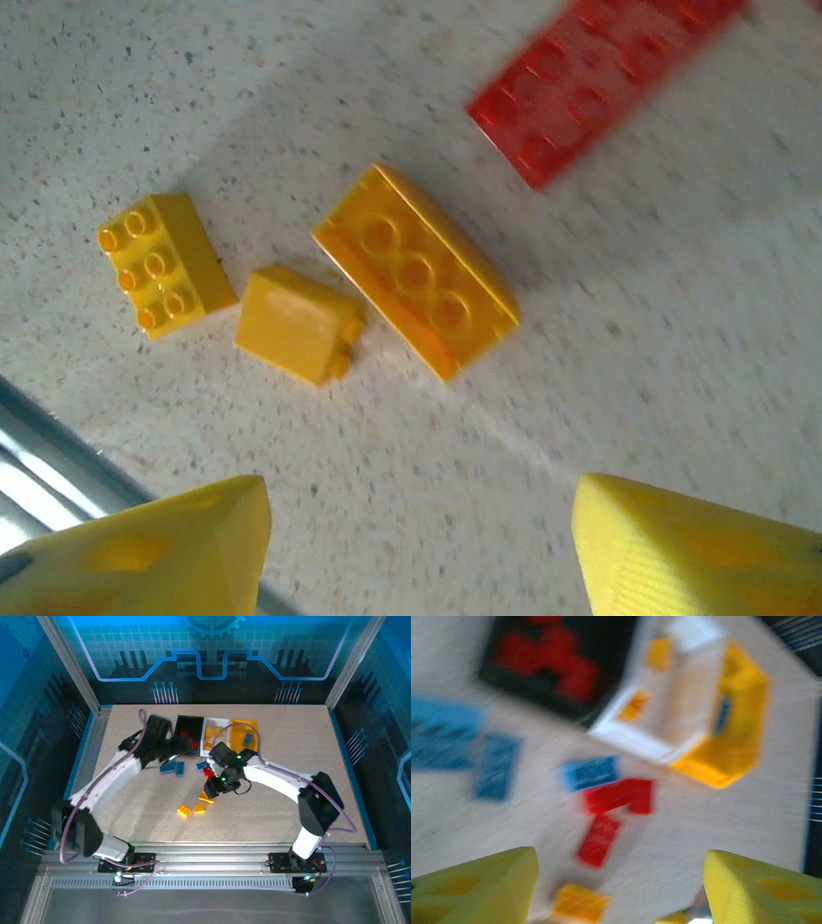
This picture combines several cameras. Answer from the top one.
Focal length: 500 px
farther from viewpoint the red brick at (604, 77) vs the long orange brick at (413, 270): long orange brick
farther one between the studded yellow brick at (168, 263) and the spot at (746, 257): studded yellow brick at (168, 263)
farthest of the small yellow brick at (297, 325) and the spot at (748, 266): small yellow brick at (297, 325)
distance from the small yellow brick at (297, 325) to the red brick at (604, 77) (centimeters): 12.1
the spot at (795, 361) vs the spot at (31, 320) farther: spot at (31, 320)
the spot at (507, 383) depth (centimeters): 17.5
the spot at (454, 304) z distance from camera (centimeters): 15.2
d(the spot at (31, 320), the spot at (746, 257)) (centimeters): 30.0
